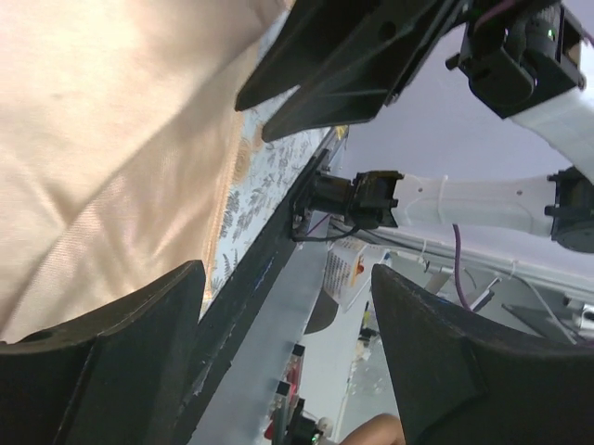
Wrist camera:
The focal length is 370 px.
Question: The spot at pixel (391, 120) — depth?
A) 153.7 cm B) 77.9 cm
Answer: B) 77.9 cm

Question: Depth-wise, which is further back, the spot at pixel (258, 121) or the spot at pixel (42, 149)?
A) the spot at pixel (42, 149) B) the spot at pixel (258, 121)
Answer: B) the spot at pixel (258, 121)

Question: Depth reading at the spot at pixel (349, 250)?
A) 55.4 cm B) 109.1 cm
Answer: B) 109.1 cm

